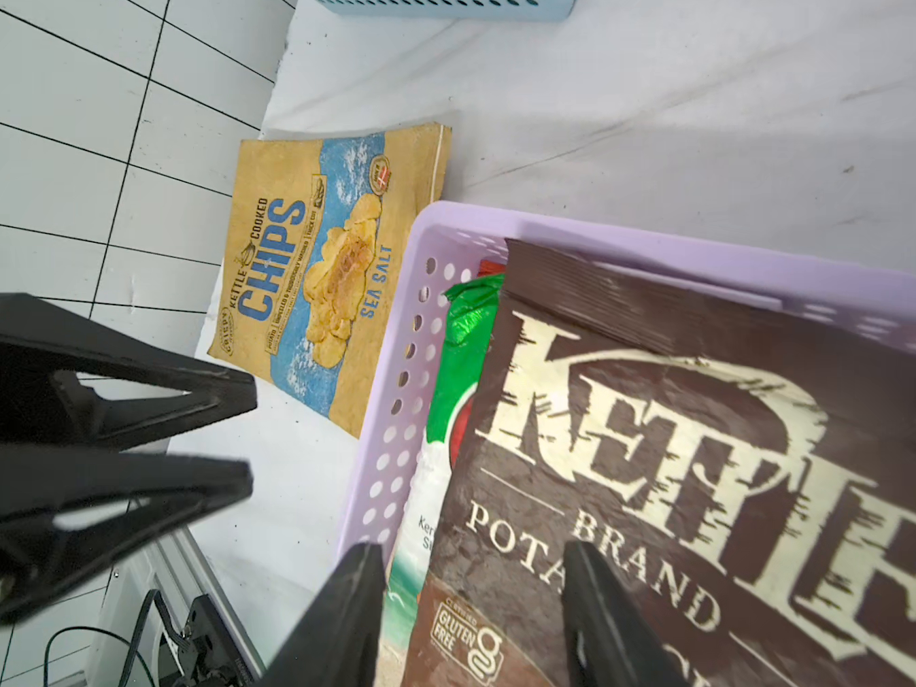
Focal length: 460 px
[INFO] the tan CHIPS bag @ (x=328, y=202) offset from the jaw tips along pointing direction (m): 0.322
